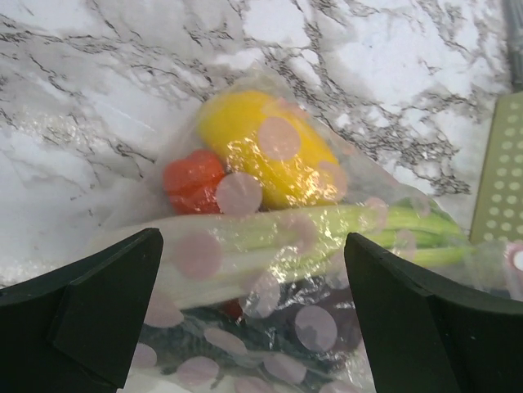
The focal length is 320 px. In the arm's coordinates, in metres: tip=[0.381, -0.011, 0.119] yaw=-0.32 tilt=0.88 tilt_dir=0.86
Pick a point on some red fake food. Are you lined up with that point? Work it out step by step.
Red fake food: pixel (191, 178)
Going straight down, the gripper lands at: (226, 229)
Gap right in the image ≈ -0.016 m
Gap up in the image ≈ 0.028 m
Image right, in the arm's axes = (cos(yaw), sin(yaw)) = (cos(-0.32), sin(-0.32)) = (0.949, -0.315)
Image up, in the arm's axes = (-sin(yaw), cos(yaw)) = (0.315, 0.949)
Move = gap right × image right + gap up × image up = -0.016 × (0.949, -0.315) + 0.028 × (0.315, 0.949) = (-0.006, 0.032) m
Target = tip + move = (0.381, -0.011) + (-0.006, 0.032) = (0.375, 0.021) m
Length of the move = √((-0.006)² + 0.032²) = 0.033 m
Lined up (within 0.02 m)? 0.033 ≥ 0.02, so no
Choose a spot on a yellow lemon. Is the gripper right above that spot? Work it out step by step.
Yellow lemon: pixel (262, 135)
Going straight down, the gripper lands at: (226, 229)
Gap right in the image ≈ 0.023 m
Gap up in the image ≈ 0.053 m
Image right, in the arm's axes = (cos(yaw), sin(yaw)) = (cos(-0.32), sin(-0.32)) = (0.949, -0.315)
Image up, in the arm's axes = (-sin(yaw), cos(yaw)) = (0.315, 0.949)
Move = gap right × image right + gap up × image up = 0.023 × (0.949, -0.315) + 0.053 × (0.315, 0.949) = (0.039, 0.043) m
Target = tip + move = (0.381, -0.011) + (0.039, 0.043) = (0.420, 0.032) m
Length of the move = √(0.039² + 0.043²) = 0.058 m
Lined up (within 0.02 m)? 0.058 ≥ 0.02, so no
